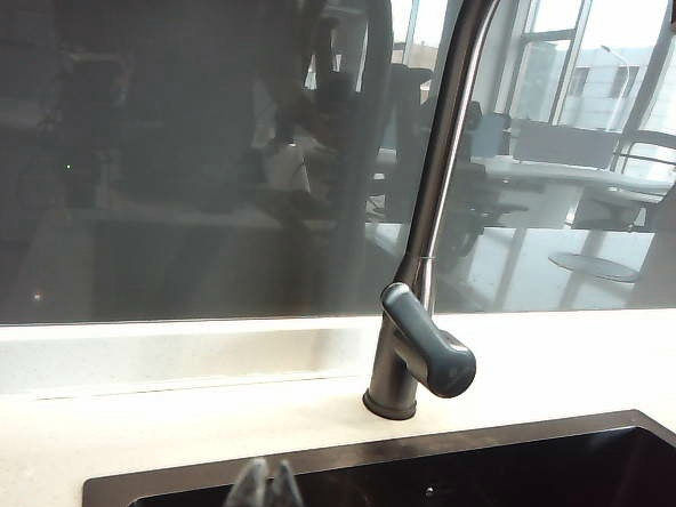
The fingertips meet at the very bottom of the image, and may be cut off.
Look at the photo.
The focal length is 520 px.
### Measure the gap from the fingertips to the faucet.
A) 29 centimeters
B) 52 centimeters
A

